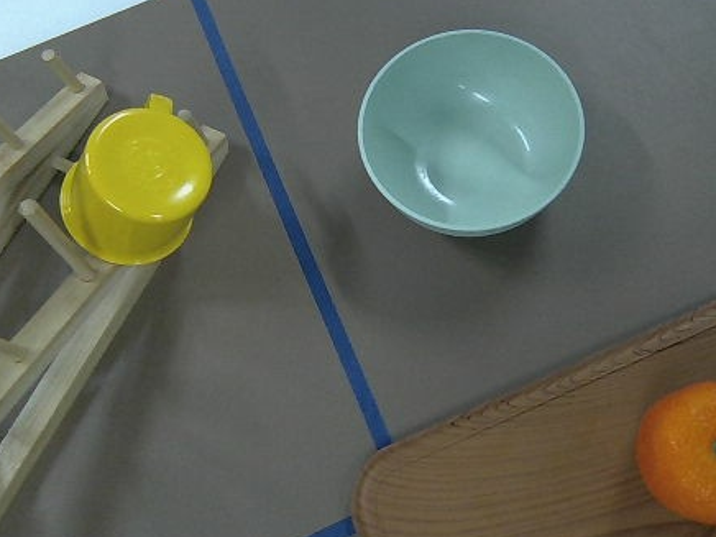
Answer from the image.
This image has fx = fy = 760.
pixel (181,107) depth (from camera) ... 54.2 centimeters.
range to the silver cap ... No silver cap in view.
